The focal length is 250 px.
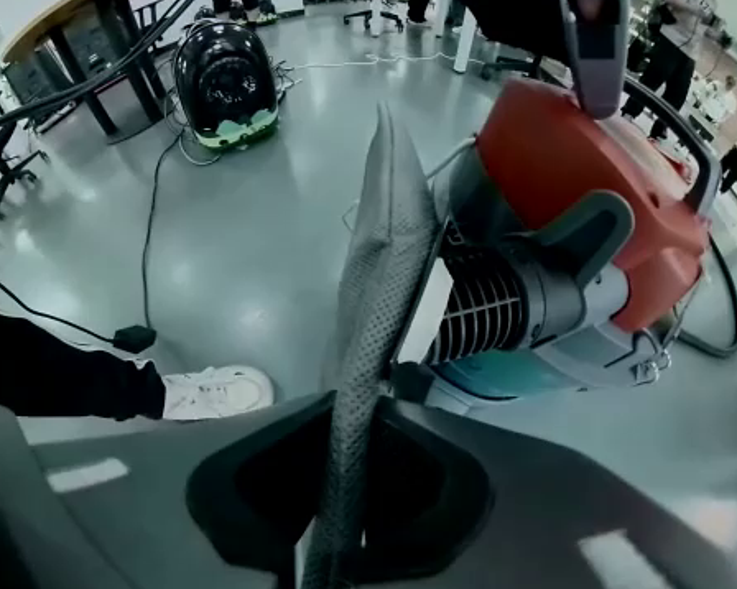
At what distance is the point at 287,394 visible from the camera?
0.431 m

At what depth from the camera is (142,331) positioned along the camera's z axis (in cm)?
36.8

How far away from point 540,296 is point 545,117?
111 mm

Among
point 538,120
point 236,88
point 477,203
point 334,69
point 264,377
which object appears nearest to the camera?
point 538,120

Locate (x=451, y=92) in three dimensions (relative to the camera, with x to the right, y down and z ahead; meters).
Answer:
(0.423, -0.975, 0.967)

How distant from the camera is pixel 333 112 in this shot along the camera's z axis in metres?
0.830

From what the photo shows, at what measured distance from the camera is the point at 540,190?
0.129 metres

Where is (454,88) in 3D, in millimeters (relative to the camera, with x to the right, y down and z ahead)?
(460, -1043, 996)

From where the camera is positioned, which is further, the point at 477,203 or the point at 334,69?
the point at 334,69

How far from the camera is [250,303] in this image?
499 millimetres

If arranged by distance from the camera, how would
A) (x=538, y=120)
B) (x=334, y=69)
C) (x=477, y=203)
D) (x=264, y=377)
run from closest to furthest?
(x=538, y=120) → (x=477, y=203) → (x=264, y=377) → (x=334, y=69)

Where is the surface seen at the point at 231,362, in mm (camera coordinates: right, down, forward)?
(-270, 140, 447)

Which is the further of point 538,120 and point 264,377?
point 264,377

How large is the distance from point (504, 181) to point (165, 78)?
259.7 cm

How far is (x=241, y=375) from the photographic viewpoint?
39.1cm

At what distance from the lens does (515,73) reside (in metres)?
1.131

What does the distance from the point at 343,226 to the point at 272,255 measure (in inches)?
7.30

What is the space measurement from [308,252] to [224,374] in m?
0.313

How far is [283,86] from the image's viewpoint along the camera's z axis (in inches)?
35.89

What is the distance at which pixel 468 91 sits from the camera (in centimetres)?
99.1

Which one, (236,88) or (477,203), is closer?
(477,203)

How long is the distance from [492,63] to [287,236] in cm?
158.5

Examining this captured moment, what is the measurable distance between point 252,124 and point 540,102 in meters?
0.821
